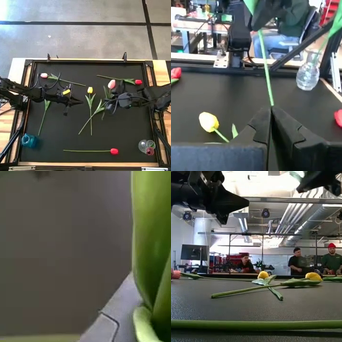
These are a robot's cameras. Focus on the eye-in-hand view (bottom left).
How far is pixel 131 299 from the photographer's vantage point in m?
0.083

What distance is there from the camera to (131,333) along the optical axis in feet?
0.219

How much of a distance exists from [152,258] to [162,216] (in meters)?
0.012

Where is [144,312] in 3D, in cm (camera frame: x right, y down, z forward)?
(1.4, 1.3, 7.6)

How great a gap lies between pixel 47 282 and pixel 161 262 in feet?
1.027

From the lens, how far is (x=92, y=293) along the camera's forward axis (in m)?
0.370

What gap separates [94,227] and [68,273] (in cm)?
6.5

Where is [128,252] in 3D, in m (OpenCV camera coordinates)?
(0.050, -0.005, 0.376)

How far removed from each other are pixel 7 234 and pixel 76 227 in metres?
0.098

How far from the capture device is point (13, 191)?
1.584 feet

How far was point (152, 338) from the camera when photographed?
6.7cm

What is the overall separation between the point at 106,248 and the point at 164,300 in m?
0.306

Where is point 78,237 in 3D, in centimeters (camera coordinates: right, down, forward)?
(-0.7, -2.4, 40.9)

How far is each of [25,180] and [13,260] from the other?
0.420 feet

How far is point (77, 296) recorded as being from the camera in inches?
14.77

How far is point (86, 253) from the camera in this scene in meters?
0.395

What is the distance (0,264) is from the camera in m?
0.434

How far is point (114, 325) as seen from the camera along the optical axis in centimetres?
7.0
